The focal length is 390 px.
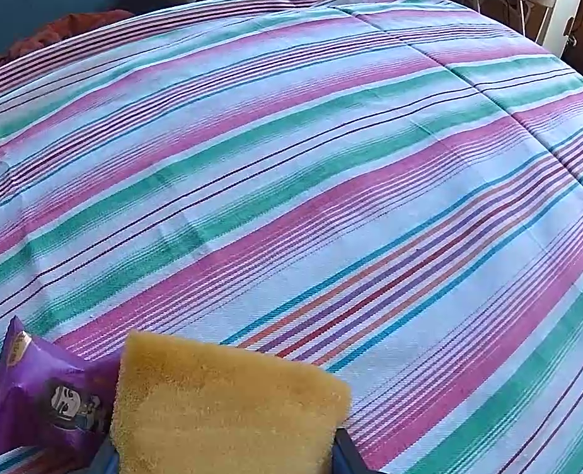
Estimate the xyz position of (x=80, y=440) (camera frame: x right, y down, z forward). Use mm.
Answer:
(-69, 64, 100)

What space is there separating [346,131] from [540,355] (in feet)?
0.507

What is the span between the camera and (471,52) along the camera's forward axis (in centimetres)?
32.3

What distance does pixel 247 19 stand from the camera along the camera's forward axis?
1.070ft

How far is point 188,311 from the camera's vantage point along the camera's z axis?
149mm

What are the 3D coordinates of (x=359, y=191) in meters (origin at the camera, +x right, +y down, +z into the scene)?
(0.034, -0.023, 0.191)

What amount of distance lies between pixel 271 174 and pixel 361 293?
0.254ft

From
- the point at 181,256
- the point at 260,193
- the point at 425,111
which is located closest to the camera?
the point at 181,256

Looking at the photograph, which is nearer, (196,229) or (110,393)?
(110,393)

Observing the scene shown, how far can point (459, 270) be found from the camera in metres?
0.167

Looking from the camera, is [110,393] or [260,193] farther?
[260,193]

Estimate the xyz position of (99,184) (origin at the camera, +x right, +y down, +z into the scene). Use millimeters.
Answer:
(-101, -33, 192)

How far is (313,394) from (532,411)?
99mm

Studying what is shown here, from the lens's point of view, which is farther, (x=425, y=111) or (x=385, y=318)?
(x=425, y=111)

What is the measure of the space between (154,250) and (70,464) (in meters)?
0.099

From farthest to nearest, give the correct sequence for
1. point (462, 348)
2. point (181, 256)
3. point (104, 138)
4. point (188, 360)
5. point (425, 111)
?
1. point (425, 111)
2. point (104, 138)
3. point (181, 256)
4. point (462, 348)
5. point (188, 360)

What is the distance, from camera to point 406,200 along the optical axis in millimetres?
191

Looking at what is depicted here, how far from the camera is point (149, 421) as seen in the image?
0.297 ft

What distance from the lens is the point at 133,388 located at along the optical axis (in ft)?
0.314

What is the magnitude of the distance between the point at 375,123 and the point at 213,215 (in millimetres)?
117

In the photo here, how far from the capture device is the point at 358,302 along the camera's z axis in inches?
6.09

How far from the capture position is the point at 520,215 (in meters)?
0.194

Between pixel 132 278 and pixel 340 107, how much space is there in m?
0.163
